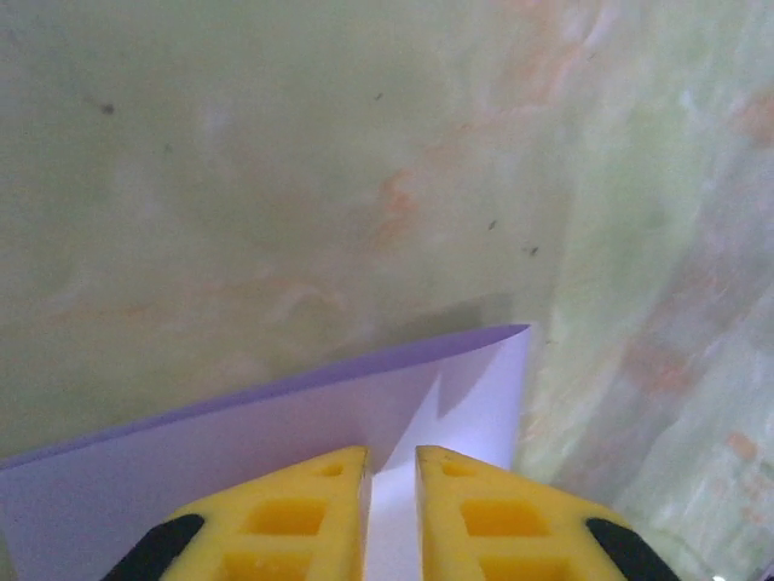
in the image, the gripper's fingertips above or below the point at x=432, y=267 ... below
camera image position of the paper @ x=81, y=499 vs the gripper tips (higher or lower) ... lower
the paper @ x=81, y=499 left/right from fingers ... left 4.5cm
